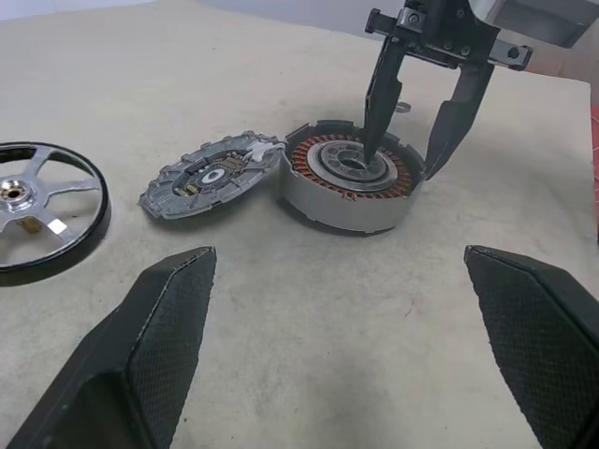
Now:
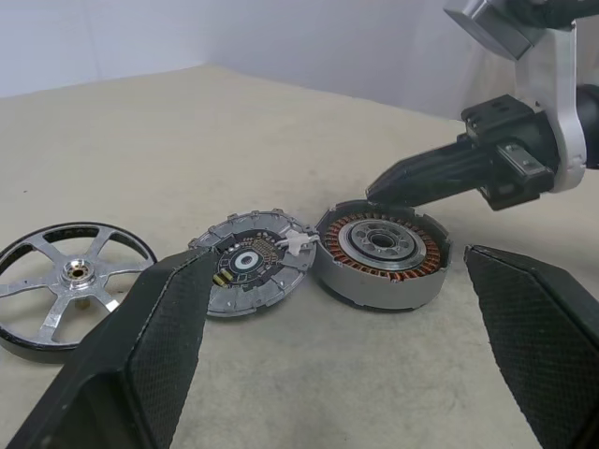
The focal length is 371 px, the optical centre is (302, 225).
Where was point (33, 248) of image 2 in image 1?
out of view
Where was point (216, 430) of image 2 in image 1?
hidden
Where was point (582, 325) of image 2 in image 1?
on the gripper
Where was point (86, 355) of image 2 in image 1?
on the gripper
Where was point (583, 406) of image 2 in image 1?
on the gripper
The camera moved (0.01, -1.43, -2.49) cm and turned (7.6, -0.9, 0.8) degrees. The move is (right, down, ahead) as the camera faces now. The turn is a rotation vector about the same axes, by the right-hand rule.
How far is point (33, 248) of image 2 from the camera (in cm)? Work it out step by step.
Match in image 1: out of view, so can't triangulate
Depth ≈ 20.2 cm
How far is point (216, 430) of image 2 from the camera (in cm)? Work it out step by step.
Match in image 1: hidden, so can't triangulate
Depth ≈ 15.5 cm
